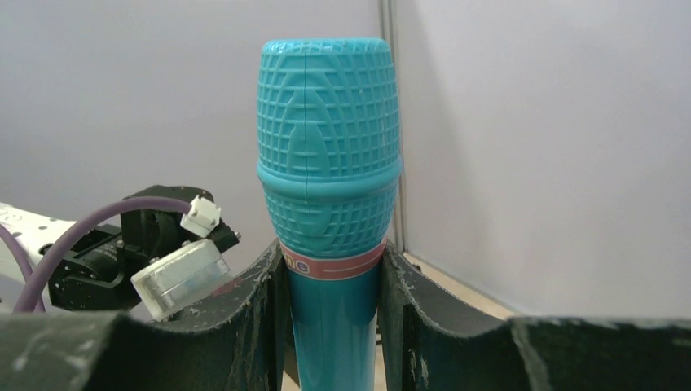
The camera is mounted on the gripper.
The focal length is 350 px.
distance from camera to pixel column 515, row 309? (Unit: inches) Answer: 29.4 in.
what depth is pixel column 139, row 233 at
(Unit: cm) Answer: 28.6 cm.
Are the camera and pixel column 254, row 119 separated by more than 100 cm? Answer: No.
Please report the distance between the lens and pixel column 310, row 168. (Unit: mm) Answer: 93 mm.
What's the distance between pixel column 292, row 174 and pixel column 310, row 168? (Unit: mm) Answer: 6 mm.
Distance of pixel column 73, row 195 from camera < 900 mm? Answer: Yes.
